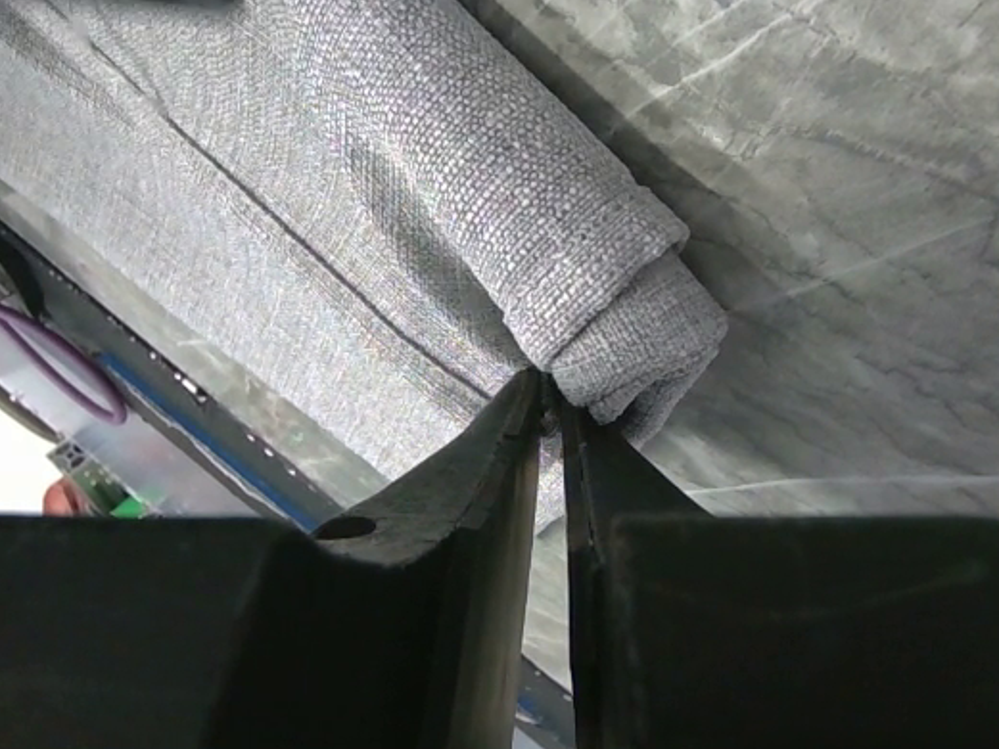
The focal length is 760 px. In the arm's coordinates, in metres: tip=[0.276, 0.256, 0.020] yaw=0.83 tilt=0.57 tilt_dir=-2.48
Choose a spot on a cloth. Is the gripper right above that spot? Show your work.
Cloth: pixel (326, 173)
Spot straight below the gripper: (575, 363)
Error right in the picture ≈ -0.060 m
Error up in the picture ≈ 0.026 m
Picture right, in the arm's axes = (cos(yaw), sin(yaw)) = (cos(0.83), sin(0.83)) = (0.675, 0.738)
Picture up, in the arm's axes = (-sin(yaw), cos(yaw)) = (-0.738, 0.675)
Move = error right · picture right + error up · picture up = -0.060 · (0.675, 0.738) + 0.026 · (-0.738, 0.675) = (-0.060, -0.027) m
Goal = tip + move = (0.276, 0.256) + (-0.060, -0.027) = (0.216, 0.229) m
Distance to move = √((-0.060)² + (-0.027)²) = 0.066 m
Lined up (within 0.02 m)? 0.066 ≥ 0.02, so no
